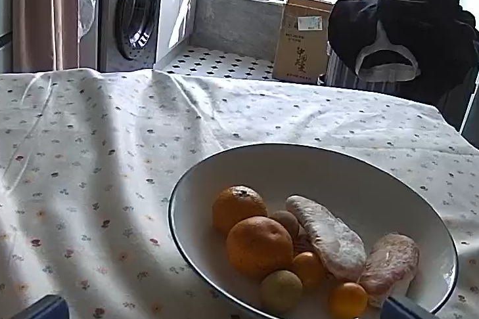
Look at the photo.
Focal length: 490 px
the orange at pixel (259, 247), width
Answer: 41 millimetres
Please report the distance between the lens and the orange at pixel (259, 247).
Answer: 306 millimetres
